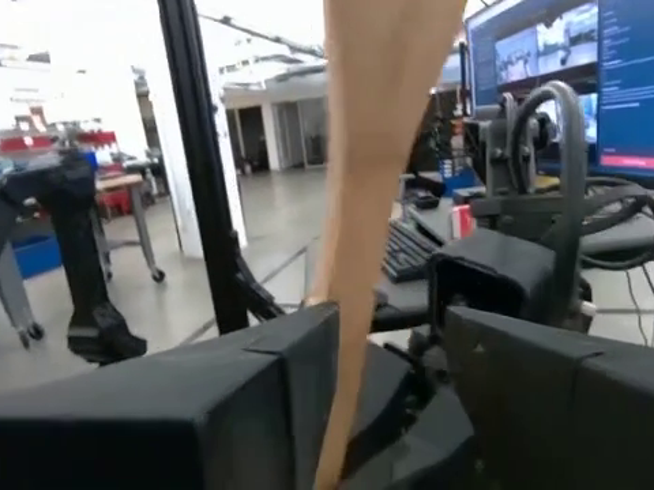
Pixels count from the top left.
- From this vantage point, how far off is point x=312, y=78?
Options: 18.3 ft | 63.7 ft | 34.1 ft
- 18.3 ft
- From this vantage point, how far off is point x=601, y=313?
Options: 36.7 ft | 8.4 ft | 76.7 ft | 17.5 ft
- 8.4 ft
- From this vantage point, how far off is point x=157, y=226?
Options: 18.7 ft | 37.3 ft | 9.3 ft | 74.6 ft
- 18.7 ft
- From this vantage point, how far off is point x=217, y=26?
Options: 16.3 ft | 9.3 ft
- 16.3 ft
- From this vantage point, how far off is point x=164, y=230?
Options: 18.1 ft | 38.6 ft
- 18.1 ft
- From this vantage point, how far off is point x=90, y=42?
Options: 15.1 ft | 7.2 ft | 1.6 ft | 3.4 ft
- 15.1 ft
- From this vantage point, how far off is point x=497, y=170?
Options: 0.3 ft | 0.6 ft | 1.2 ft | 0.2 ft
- 1.2 ft
